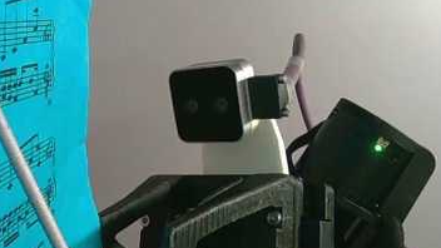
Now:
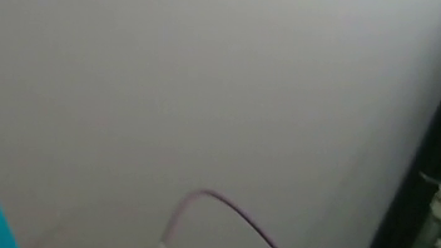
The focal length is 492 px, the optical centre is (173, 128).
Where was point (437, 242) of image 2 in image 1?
out of view
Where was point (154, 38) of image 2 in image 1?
hidden
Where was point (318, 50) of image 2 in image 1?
out of view
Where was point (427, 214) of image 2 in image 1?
out of view
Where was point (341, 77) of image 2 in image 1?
out of view
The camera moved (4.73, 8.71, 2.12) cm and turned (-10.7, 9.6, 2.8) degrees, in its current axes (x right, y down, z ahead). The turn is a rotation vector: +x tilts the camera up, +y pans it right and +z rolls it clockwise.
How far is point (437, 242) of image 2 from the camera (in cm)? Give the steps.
In image 1: out of view, so can't triangulate
Depth ~ 73.6 cm
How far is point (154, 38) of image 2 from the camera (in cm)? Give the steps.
In image 1: hidden, so can't triangulate
Depth ~ 64.4 cm
